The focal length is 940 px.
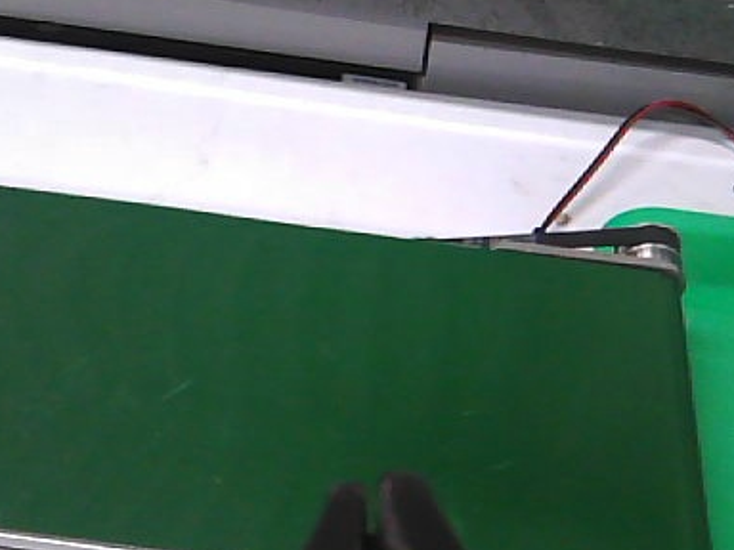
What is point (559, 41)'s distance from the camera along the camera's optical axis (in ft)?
1.734

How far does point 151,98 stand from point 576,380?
306 millimetres

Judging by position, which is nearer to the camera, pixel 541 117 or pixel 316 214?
pixel 316 214

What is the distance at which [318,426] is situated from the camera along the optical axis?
323 mm

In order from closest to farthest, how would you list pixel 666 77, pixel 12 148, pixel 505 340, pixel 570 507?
pixel 570 507 < pixel 505 340 < pixel 12 148 < pixel 666 77

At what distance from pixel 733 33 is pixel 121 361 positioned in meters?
0.351

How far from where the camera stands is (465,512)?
0.305 meters

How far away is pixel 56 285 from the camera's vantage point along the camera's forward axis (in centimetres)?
35.5

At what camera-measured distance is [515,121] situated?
54.4 centimetres

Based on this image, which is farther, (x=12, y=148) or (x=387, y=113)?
(x=387, y=113)

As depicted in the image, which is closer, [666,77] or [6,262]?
[6,262]

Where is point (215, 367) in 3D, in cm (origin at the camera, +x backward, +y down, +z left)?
(-33.5, 3.3, 5.4)

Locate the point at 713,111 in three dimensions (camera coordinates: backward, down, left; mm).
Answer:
(-546, -94, -199)

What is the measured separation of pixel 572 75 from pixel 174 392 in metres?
0.322

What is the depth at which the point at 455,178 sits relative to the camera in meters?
0.509

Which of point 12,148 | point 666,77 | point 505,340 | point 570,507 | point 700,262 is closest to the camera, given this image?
point 570,507

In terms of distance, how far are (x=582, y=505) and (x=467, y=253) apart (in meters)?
0.115

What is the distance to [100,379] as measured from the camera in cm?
32.9

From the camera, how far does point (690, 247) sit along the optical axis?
456 mm

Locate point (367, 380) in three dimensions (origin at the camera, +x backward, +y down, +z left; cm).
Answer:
(-33.7, 3.8, 0.0)

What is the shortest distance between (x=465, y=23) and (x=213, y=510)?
1.021 feet

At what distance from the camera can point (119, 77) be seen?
0.543 meters
